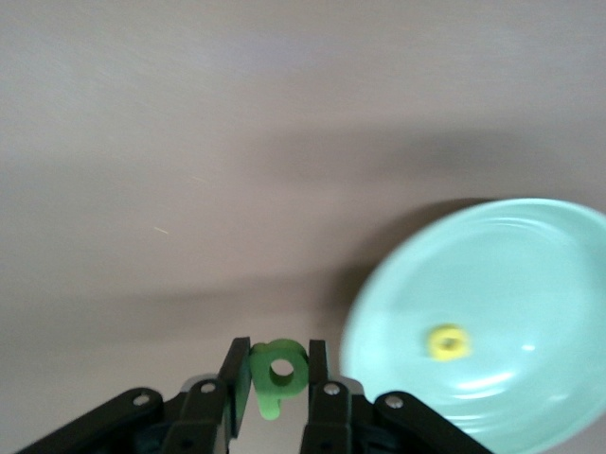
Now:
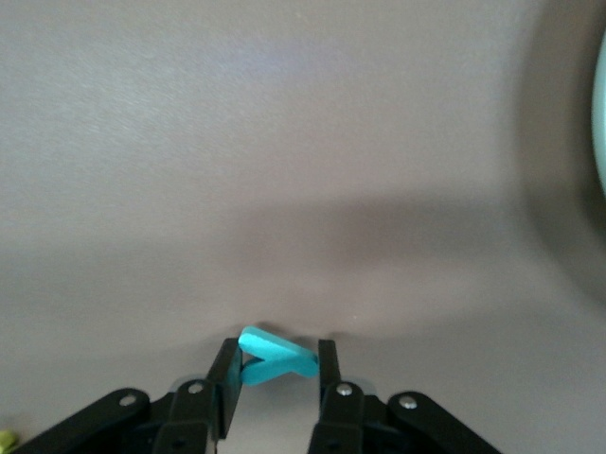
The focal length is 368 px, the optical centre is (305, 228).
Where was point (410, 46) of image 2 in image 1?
[256, 303]
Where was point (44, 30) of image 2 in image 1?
[21, 291]
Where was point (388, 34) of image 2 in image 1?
[242, 296]
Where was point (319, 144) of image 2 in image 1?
[203, 352]
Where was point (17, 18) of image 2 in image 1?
[2, 285]
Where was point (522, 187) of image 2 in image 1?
hidden
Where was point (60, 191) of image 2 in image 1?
[37, 376]
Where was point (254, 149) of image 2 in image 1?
[162, 355]
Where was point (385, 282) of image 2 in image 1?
[247, 419]
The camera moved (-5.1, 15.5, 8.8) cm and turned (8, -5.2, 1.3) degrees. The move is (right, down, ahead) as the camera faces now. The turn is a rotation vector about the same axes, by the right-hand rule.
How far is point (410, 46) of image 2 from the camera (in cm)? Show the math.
Same point in image 1: (256, 303)
Lens distortion: small
Without the rotation = (256, 303) rotated by (-8, 5.2, -1.3) degrees = (291, 358)
Parallax in y = 358 - 46 = 312 px
Pixels from centre = 358 - 228 = 130 px
Depth = (focal length * move down - pixels from centre * move ahead) / parallax = (368 * 15.5 - 130 * 8.8) / 312 = (5704 - 1144) / 312 = 4560 / 312 = 14.6 cm
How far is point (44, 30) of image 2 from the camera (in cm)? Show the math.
Same point in image 1: (21, 291)
Lens distortion: small
Without the rotation = (21, 291) rotated by (-8, 5.2, -1.3) degrees = (64, 346)
Parallax in y = 346 - 30 = 316 px
Pixels from centre = 346 - 228 = 118 px
Depth = (focal length * move down - pixels from centre * move ahead) / parallax = (368 * 15.5 - 118 * 8.8) / 316 = (5704 - 1038.4) / 316 = 4665.6 / 316 = 14.8 cm
